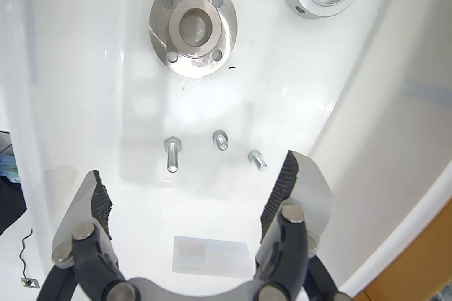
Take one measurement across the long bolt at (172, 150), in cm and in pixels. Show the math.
Actual size: about 3.1 cm
Opposite edges: (172, 136), (172, 173)
Size in pixels = 173 - 136 = 37 px
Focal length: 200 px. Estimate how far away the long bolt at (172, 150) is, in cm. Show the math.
Distance = focal length * actual size / size in pixels = 200 * 3.1 / 37 = 16.8 cm
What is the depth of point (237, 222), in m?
0.23
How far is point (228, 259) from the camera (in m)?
0.15
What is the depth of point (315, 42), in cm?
13.7
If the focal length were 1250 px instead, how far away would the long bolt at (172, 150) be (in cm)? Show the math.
Distance = focal length * actual size / size in pixels = 1250 * 3.1 / 37 = 104.7 cm
